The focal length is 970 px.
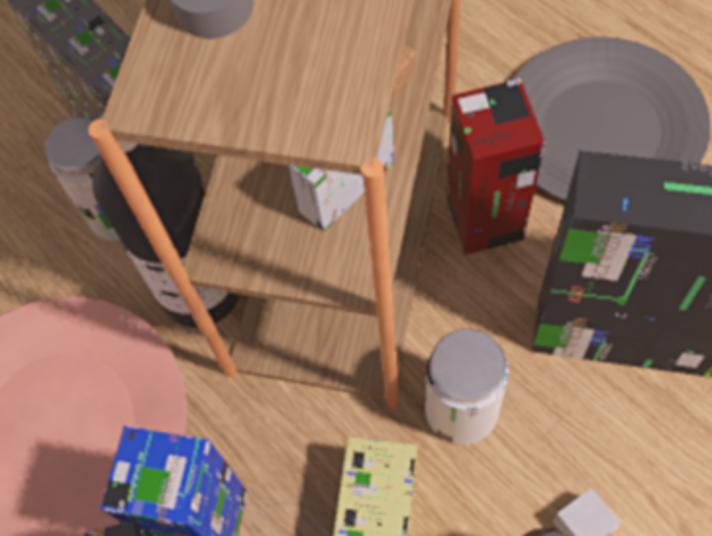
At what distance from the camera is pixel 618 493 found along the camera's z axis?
0.903m

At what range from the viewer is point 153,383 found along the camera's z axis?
96.3 centimetres

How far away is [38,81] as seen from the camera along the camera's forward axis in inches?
45.18

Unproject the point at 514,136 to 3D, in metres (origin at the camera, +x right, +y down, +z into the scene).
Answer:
(0.138, -0.114, 0.850)

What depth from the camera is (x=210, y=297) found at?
94.8cm

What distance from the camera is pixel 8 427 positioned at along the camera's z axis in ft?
3.154

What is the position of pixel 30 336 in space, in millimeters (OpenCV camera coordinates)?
(-339, 71, 994)

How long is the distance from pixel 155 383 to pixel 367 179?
487 millimetres

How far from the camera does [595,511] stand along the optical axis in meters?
0.860

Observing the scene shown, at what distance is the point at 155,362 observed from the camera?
0.970 m

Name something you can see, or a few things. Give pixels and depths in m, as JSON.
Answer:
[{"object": "box", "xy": [373, 515], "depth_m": 0.835}]

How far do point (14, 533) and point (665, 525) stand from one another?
1.993 feet

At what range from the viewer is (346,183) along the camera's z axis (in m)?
0.755

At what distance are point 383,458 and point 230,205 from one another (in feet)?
0.857
